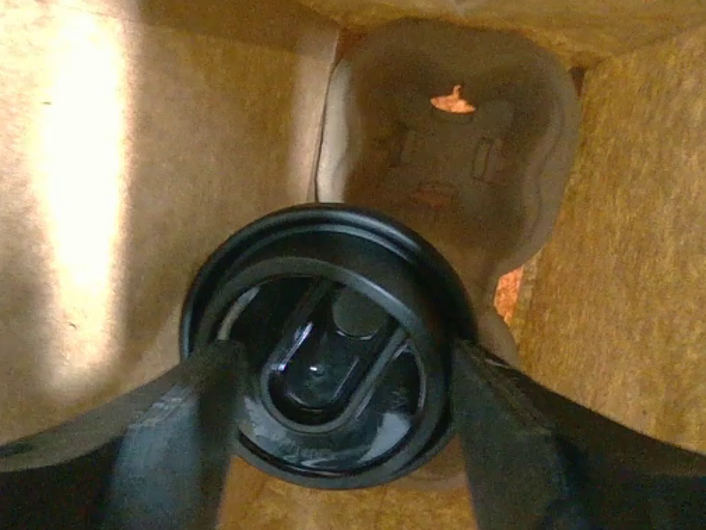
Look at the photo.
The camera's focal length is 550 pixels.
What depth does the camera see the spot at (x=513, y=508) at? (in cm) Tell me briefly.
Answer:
9.8 cm from the camera.
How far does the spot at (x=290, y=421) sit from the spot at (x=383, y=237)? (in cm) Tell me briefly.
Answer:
Approximately 5.5 cm.
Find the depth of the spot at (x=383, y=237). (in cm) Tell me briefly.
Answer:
Close to 14.8 cm.
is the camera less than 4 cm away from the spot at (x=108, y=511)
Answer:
no
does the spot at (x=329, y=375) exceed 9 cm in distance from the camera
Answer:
yes
